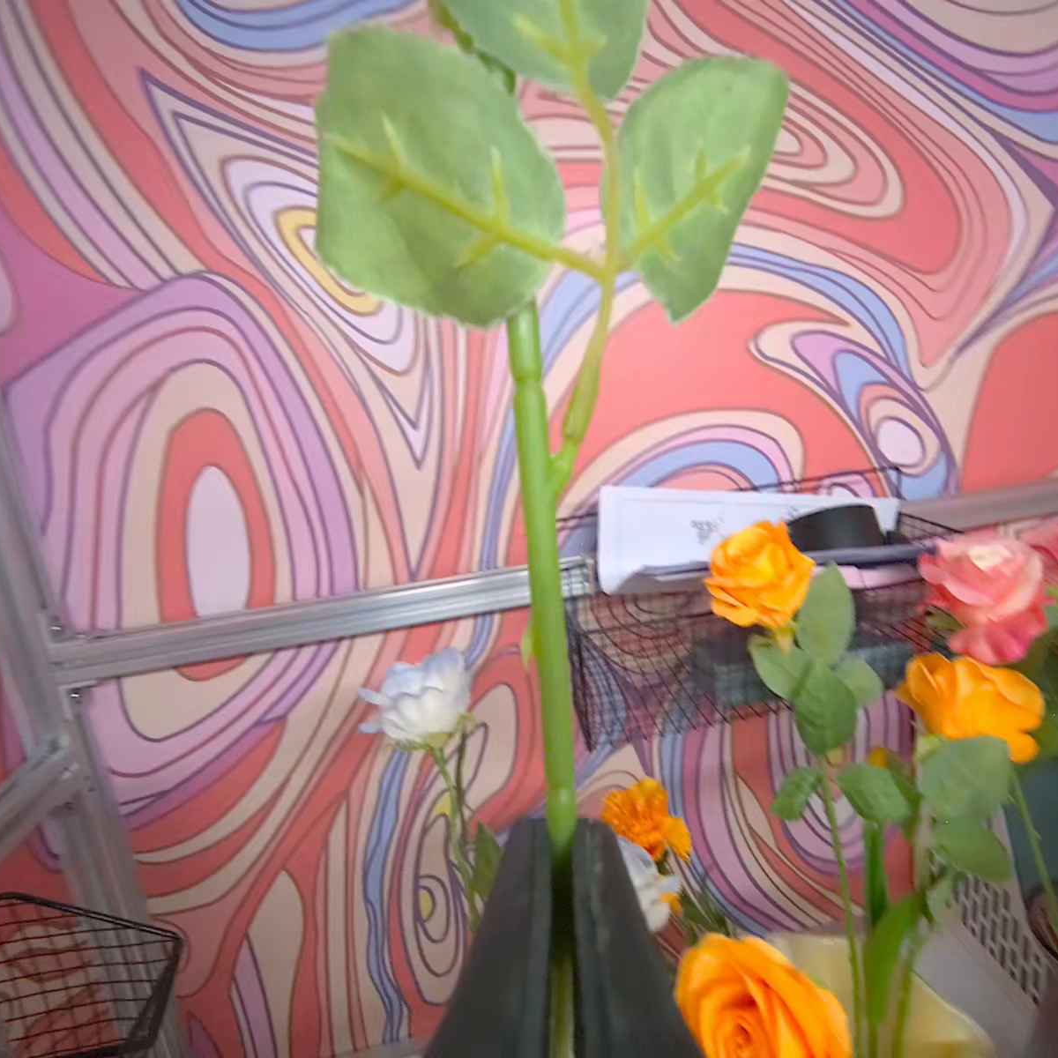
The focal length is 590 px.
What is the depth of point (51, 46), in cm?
44.3
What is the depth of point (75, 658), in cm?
49.4
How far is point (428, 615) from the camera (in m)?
0.546
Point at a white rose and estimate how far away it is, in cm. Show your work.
Position in the image: (423, 699)
Edges: (376, 715), (471, 688)
Size in pixels = √((471 − 376)² + (715 − 688)²) = 99 px
Actual size ≈ 6.1 cm
Depth = focal length × actual size ÷ size in pixels = 590 × 6.1 ÷ 99 = 36.4 cm
